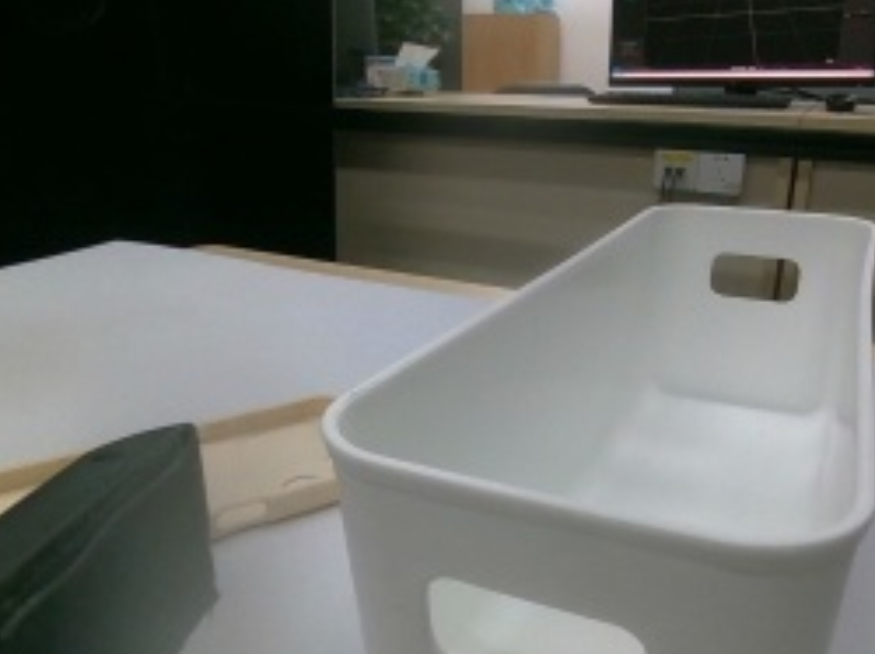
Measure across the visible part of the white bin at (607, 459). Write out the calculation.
Physical size ≈ 8.8 cm
Edges: (344, 512), (873, 512)
Size in pixels = 873 − 344 = 529 px
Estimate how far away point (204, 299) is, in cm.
53.8
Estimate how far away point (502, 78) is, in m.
4.584
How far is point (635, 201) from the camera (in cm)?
155.5
